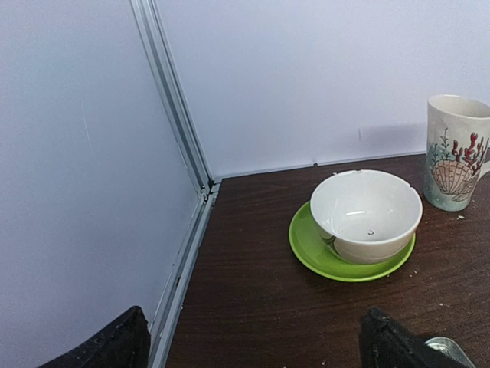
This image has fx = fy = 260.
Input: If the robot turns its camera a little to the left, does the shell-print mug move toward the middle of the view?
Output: no
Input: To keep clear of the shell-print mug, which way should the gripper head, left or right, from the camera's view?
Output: left
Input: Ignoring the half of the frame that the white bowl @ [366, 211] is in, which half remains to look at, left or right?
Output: left
